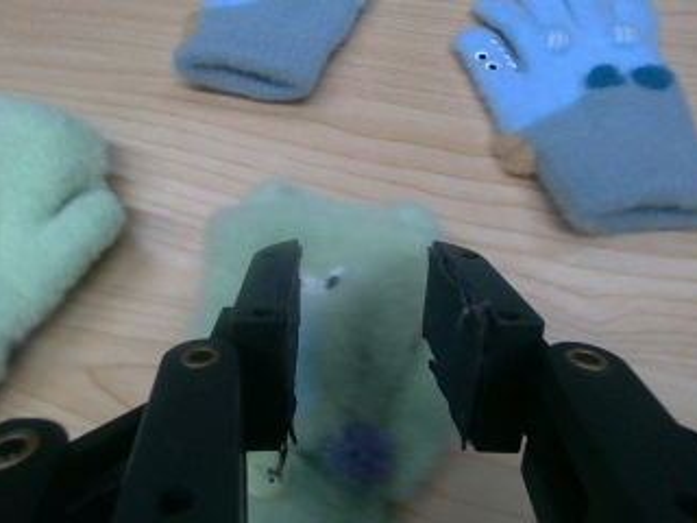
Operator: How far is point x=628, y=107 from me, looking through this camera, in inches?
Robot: 6.9 in.
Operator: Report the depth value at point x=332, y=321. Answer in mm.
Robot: 130 mm.
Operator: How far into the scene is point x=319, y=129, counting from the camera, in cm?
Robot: 18.4 cm.
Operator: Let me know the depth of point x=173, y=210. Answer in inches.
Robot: 6.5 in.
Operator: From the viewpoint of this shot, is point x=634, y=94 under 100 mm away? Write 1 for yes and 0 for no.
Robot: 0
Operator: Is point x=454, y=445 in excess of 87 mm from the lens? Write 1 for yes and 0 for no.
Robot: 1
